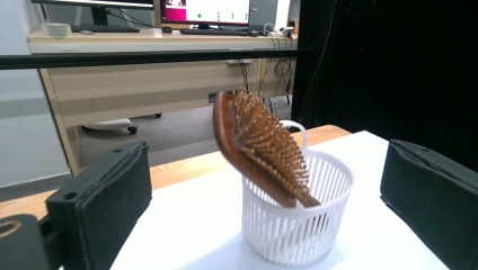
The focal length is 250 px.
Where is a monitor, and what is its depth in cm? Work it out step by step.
Pixel: (203, 14)
Opposite edges: (161, 14), (248, 14)
Size in pixels = 248 - 161 = 87 px
True size ~ 60.1 cm
Depth = focal length * true size / size in pixels = 250 * 60.1 / 87 = 172.7 cm
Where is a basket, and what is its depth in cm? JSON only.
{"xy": [289, 233], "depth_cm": 24.9}
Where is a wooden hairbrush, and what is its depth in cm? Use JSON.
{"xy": [259, 149], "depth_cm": 19.8}
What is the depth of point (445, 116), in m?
1.090
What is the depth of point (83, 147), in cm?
163.0
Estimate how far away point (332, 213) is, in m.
0.253
